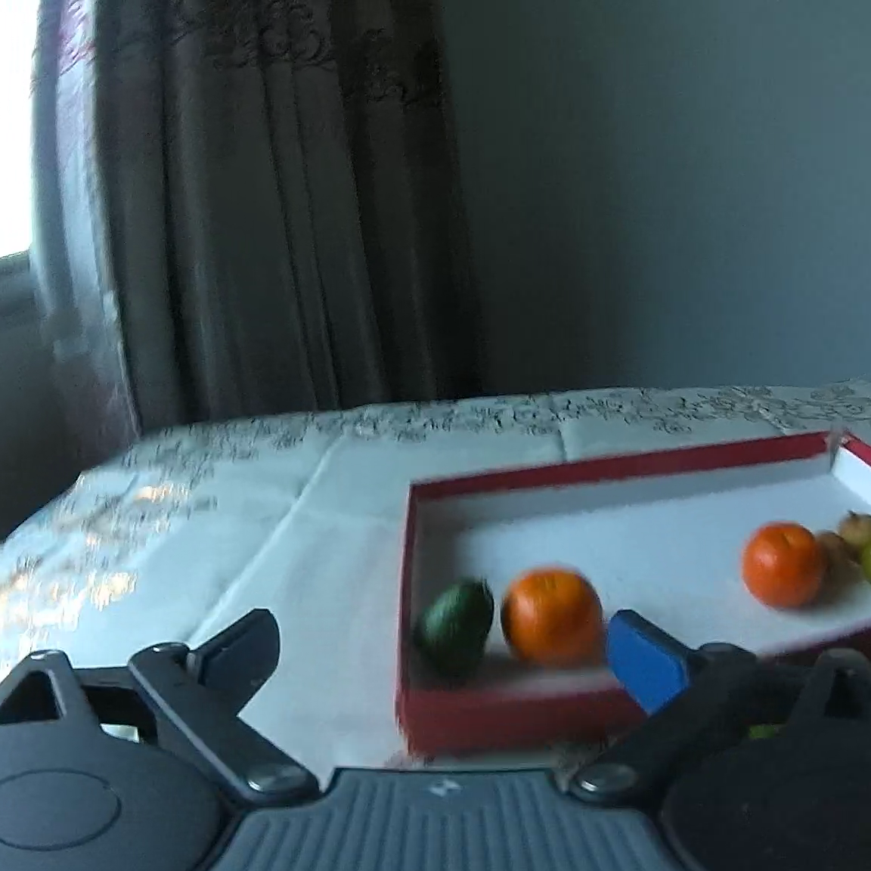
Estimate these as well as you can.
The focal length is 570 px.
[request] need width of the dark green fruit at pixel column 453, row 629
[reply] Around 1.1 inches.
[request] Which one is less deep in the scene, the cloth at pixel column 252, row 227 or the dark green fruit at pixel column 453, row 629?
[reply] The dark green fruit.
